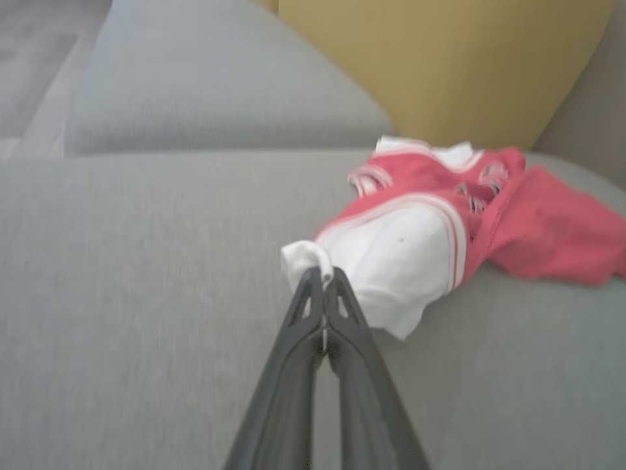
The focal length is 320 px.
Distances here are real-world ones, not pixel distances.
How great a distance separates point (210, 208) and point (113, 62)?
465 mm

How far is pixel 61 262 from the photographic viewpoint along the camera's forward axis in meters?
0.204

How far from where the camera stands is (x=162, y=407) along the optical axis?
150mm

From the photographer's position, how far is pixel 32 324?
170mm

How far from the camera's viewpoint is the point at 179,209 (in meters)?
0.260

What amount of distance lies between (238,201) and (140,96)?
32.2 centimetres

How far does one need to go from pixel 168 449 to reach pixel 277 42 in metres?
0.861

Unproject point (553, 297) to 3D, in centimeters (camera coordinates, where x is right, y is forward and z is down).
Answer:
(19.8, 24.9, 5.1)

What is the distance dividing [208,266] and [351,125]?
437 mm

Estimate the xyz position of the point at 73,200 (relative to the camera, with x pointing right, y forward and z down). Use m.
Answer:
(-0.190, 0.255, -0.028)

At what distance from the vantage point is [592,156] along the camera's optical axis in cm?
62.1

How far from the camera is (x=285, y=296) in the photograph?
20.8cm

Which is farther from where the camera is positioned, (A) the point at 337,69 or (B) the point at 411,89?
(A) the point at 337,69

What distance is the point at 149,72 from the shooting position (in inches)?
20.66

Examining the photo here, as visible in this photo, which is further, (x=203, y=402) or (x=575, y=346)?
(x=575, y=346)

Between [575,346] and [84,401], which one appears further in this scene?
[575,346]

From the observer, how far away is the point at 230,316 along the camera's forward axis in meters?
0.191
